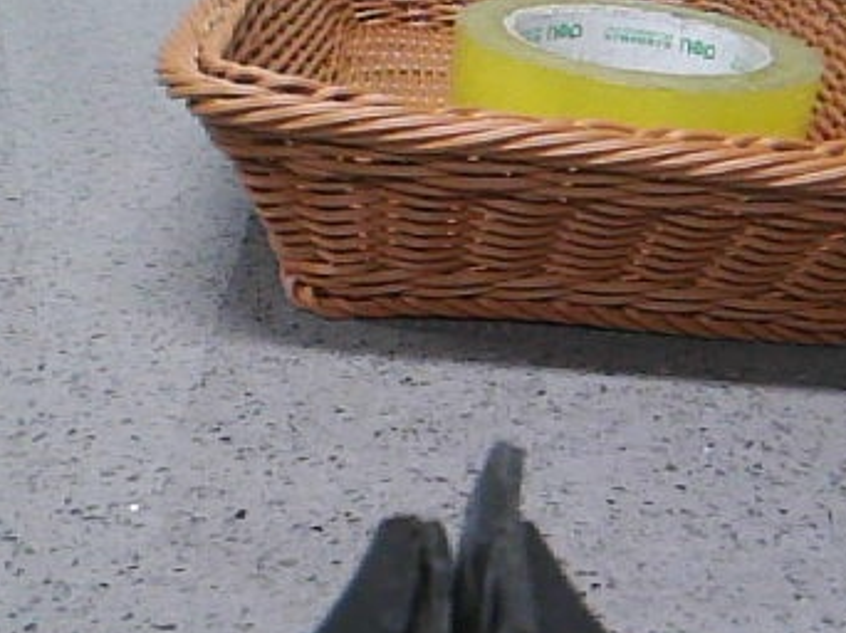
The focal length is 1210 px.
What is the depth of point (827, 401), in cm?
31.1
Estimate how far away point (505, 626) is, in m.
0.09
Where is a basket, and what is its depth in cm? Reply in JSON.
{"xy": [404, 206], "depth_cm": 29.0}
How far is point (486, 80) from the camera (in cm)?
34.3
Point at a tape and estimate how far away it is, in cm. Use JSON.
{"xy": [646, 50], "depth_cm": 40.8}
